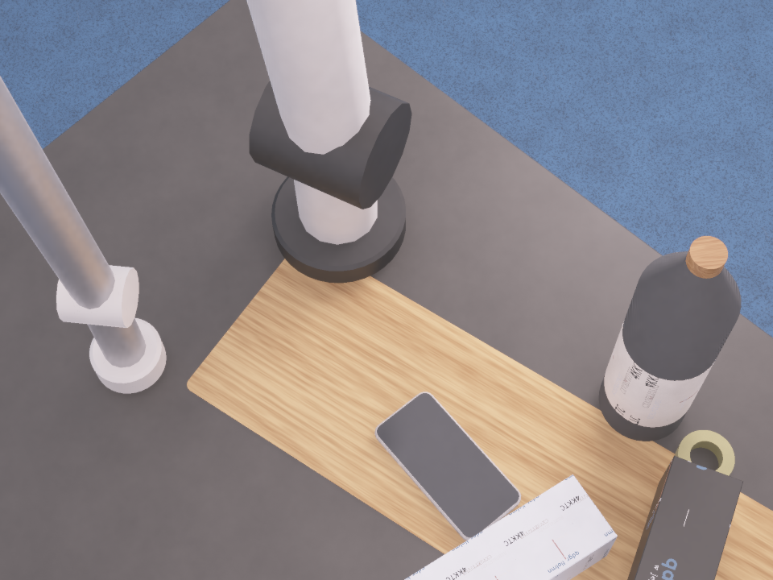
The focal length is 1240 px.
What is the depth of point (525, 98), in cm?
240.8
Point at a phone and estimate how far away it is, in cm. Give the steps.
Pixel: (448, 466)
Endpoints: (420, 488), (474, 442)
Apparent size = √((474 - 420)² + (488 - 442)²) = 71 px
Actual size ≈ 7.2 cm
Distance from the camera = focal length × actual size / apparent size = 1240 × 7.2 / 71 = 125.7 cm
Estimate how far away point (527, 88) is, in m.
2.42
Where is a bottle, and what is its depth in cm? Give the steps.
Pixel: (669, 340)
Endpoints: (626, 313), (714, 361)
Apparent size = √((714 - 626)² + (361 - 313)²) = 100 px
Actual size ≈ 8.6 cm
Distance from the camera = focal length × actual size / apparent size = 1240 × 8.6 / 100 = 106.6 cm
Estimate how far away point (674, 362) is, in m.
1.06
